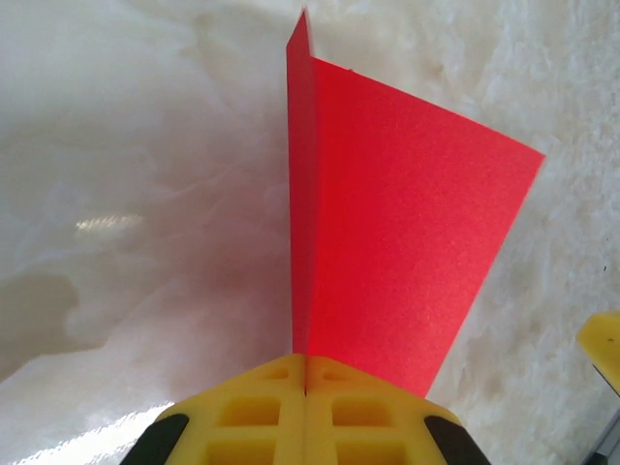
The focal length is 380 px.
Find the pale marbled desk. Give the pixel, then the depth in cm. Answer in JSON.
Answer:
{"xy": [146, 145], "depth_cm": 12.0}

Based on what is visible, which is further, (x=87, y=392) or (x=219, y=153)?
(x=219, y=153)

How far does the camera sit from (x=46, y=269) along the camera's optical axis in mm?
106

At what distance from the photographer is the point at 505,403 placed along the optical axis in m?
0.274

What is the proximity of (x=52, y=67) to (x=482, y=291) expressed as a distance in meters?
0.248

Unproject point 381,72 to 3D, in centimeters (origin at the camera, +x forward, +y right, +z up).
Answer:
(18.0, 3.7, 7.8)

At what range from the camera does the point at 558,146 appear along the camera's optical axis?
306mm

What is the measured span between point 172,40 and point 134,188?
5.0cm

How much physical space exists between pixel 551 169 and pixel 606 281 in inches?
7.27

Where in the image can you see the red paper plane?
[387, 223]

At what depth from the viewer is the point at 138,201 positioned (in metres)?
0.119

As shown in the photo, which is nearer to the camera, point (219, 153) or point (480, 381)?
point (219, 153)

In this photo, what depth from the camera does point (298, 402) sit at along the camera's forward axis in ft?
0.223

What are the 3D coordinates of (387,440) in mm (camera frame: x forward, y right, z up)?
(58, 13, -31)

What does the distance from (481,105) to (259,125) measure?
162 mm

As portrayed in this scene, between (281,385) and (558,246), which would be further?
(558,246)

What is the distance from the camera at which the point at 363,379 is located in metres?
0.078

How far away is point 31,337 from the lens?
0.343 ft

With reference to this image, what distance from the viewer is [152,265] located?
0.403 feet
